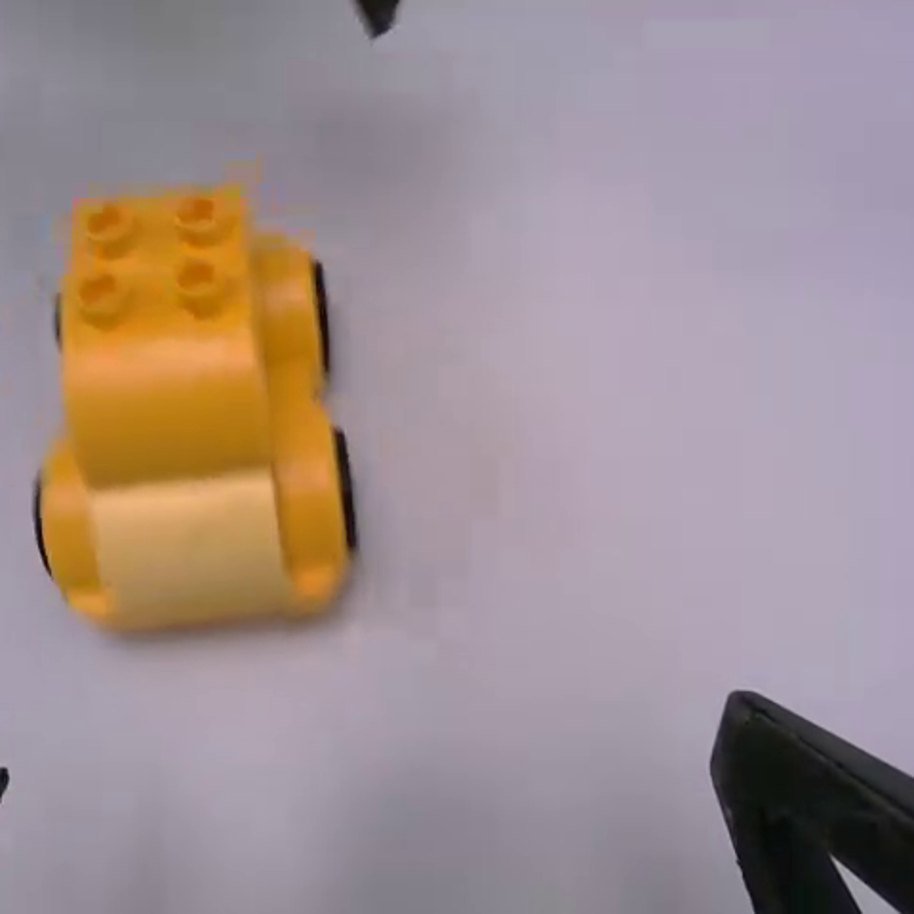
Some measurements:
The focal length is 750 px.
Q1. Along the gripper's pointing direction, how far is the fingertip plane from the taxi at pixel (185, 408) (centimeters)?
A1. 4.8 cm

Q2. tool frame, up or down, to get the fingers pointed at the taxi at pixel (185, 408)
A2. up

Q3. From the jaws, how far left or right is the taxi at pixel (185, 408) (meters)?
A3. 0.028 m to the left

